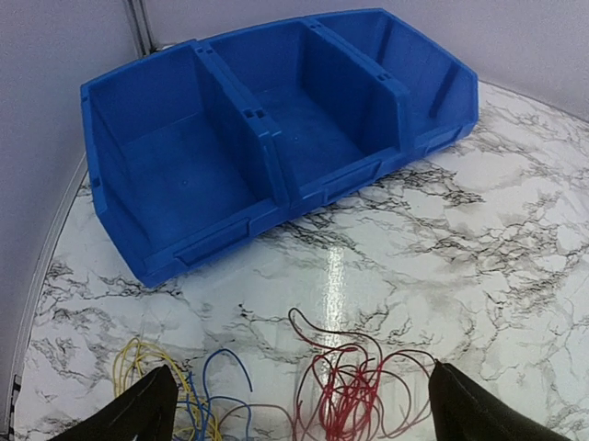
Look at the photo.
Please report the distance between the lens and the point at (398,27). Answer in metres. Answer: Roughly 0.396 metres from the viewpoint.
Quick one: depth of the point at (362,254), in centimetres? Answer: 32.5 centimetres.
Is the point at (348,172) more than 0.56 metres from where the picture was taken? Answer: no
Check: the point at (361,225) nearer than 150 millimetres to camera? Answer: no
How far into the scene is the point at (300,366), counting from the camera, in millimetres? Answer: That's 267 millimetres.
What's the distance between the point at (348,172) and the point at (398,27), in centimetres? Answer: It's about 28.8 centimetres.
